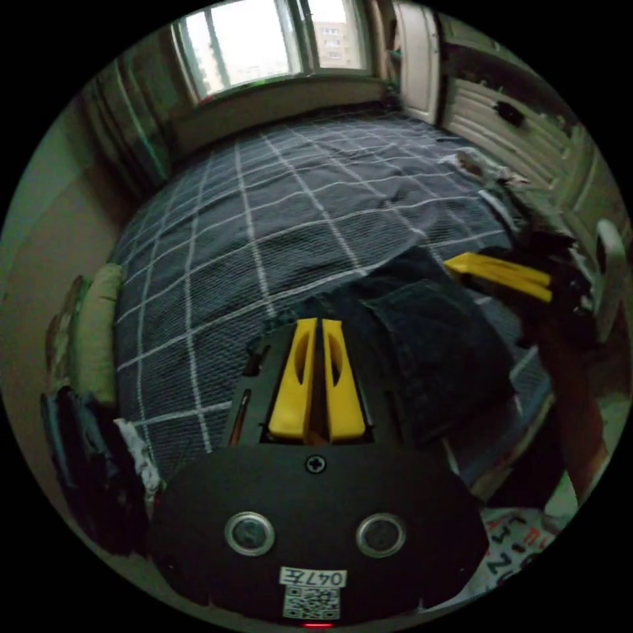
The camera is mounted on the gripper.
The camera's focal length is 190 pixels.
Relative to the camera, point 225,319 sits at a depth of 44.5 centimetres.
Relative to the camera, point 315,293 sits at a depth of 45.2 centimetres.
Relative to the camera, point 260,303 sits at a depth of 45.1 centimetres.
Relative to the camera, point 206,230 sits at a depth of 60.9 centimetres.
